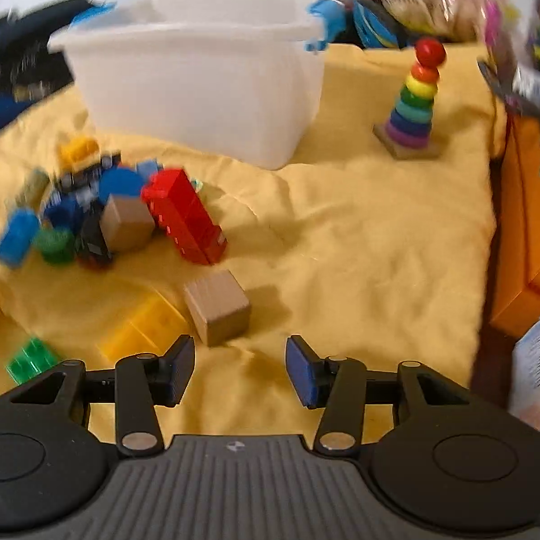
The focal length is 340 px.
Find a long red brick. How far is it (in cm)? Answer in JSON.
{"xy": [186, 220], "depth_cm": 19.0}
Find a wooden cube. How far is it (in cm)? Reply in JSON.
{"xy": [218, 306], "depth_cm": 17.3}
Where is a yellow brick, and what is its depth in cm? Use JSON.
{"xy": [143, 329], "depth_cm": 18.0}
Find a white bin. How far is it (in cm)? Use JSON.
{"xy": [195, 91], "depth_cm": 23.7}
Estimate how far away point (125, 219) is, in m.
0.209
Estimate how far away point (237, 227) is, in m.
0.235
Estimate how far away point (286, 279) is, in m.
0.209
